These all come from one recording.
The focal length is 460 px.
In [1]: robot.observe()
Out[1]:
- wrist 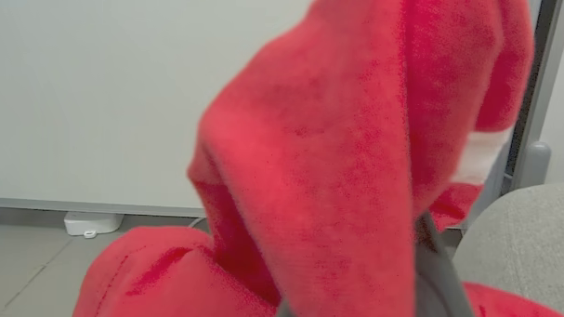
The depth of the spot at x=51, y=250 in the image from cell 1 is 36.6 inches.
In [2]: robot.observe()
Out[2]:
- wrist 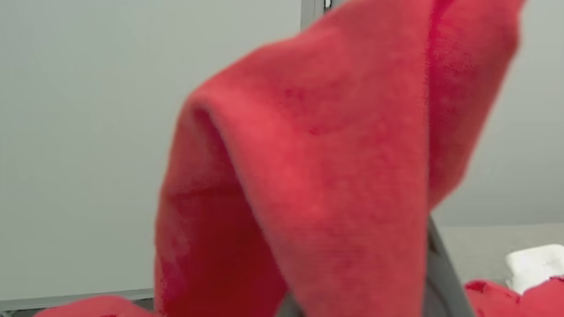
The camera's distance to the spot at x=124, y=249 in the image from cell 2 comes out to 30.8 inches.
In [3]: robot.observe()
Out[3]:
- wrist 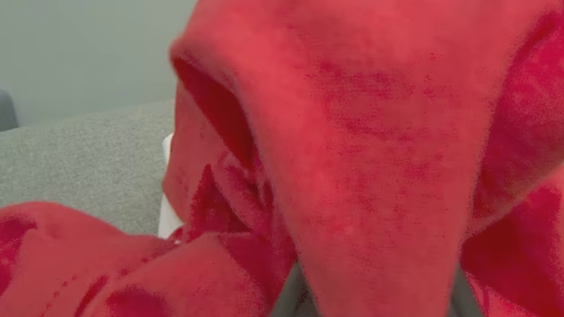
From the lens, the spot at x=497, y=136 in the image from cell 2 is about 29.5 inches away.
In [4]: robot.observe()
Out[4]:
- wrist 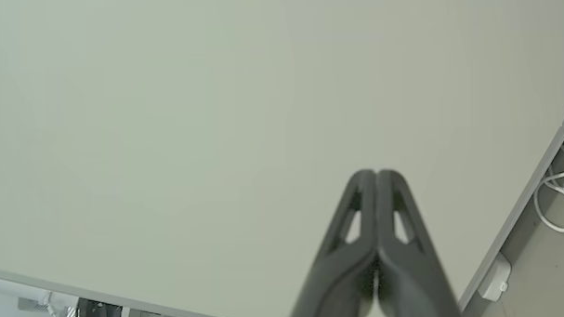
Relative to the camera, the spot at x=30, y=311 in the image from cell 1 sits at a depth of 31.6 inches.
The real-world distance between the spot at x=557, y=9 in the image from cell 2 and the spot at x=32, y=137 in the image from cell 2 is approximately 31.4 inches.
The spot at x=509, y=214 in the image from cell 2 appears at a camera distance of 32.7 inches.
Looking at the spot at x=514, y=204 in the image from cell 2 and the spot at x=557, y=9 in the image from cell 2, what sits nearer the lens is the spot at x=557, y=9 in the image from cell 2.
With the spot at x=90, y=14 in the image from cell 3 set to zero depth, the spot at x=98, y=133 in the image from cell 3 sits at -9.9 inches.
